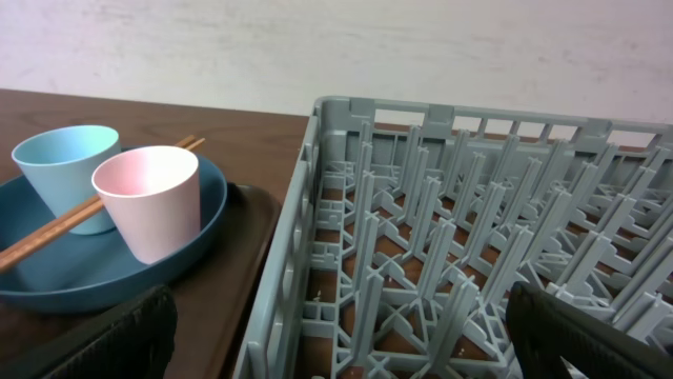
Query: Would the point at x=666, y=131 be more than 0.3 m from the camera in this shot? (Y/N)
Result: Y
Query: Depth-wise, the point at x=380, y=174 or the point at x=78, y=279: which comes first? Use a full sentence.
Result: In the depth comparison of the point at x=380, y=174 and the point at x=78, y=279, the closer one is the point at x=78, y=279.
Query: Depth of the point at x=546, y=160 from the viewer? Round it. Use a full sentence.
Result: Relative to the camera, the point at x=546, y=160 sits at a depth of 0.36 m.
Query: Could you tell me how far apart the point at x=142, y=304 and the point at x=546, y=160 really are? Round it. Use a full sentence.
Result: From the point at x=142, y=304 to the point at x=546, y=160 it is 0.40 m.
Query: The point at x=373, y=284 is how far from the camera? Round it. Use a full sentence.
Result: From the viewpoint of this photo, the point at x=373, y=284 is 0.19 m away.
